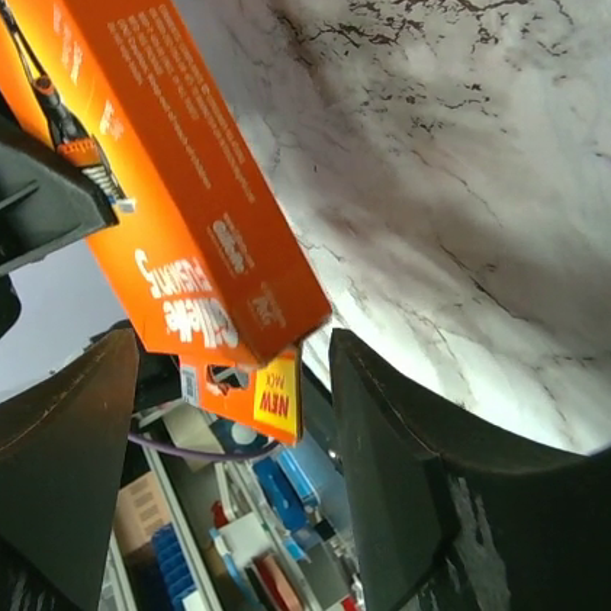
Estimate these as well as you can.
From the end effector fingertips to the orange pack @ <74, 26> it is 3.2 inches.
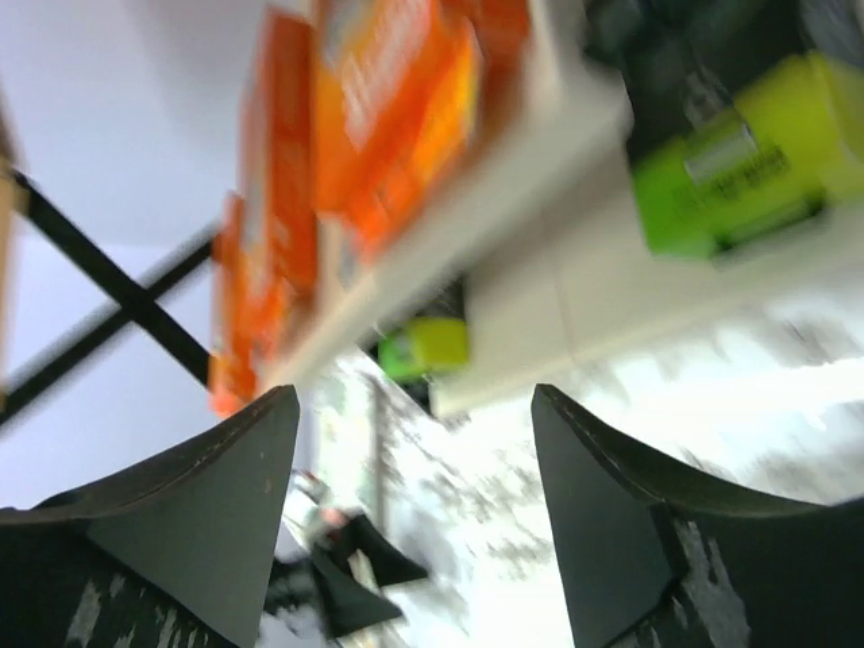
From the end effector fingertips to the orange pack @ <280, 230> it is 6.2 inches.
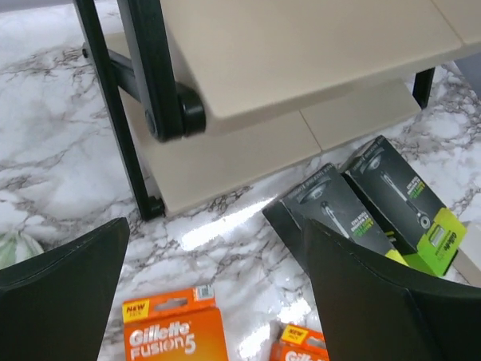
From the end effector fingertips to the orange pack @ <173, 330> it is 8.5 inches.
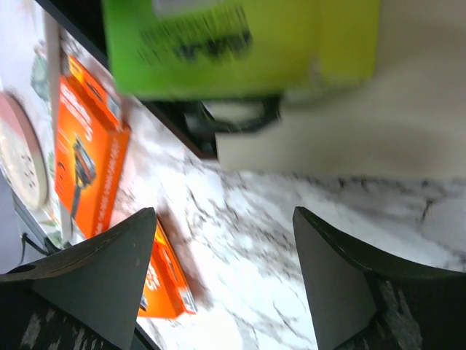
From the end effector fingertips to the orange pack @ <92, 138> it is 7.9 inches.
